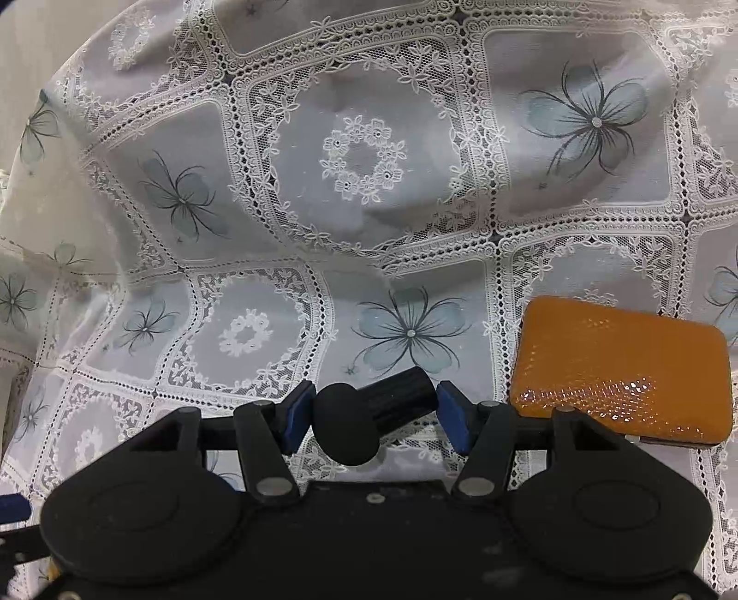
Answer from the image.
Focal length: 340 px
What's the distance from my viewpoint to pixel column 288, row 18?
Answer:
12.2cm
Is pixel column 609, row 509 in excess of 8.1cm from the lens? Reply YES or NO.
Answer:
NO
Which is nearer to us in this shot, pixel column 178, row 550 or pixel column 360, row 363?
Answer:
pixel column 178, row 550
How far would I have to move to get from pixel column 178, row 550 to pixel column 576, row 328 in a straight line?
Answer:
20.8cm
